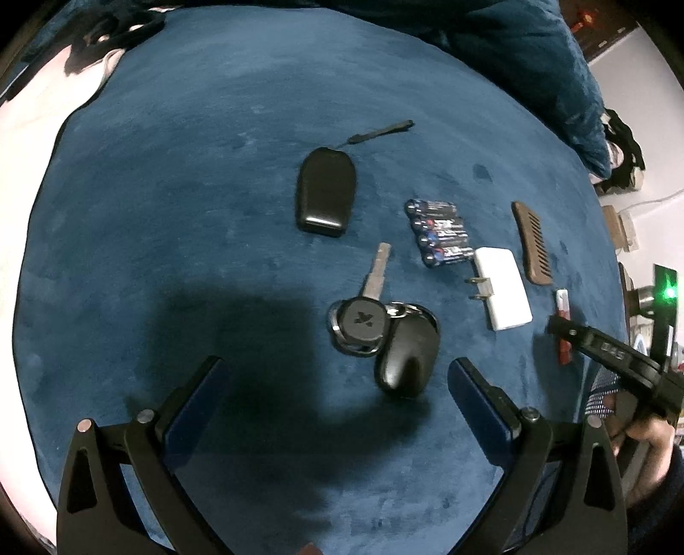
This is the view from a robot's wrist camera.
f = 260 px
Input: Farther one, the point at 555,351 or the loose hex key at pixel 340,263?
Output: No loose hex key in view, so I can't say.
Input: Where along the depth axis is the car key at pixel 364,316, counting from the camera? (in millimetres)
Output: approx. 138 mm
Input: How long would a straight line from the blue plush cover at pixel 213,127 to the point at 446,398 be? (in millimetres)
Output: approx. 248 mm
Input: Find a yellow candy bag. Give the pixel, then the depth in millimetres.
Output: I can't tell, because I don't see any yellow candy bag.
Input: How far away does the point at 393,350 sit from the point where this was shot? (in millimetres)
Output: approx. 143 mm
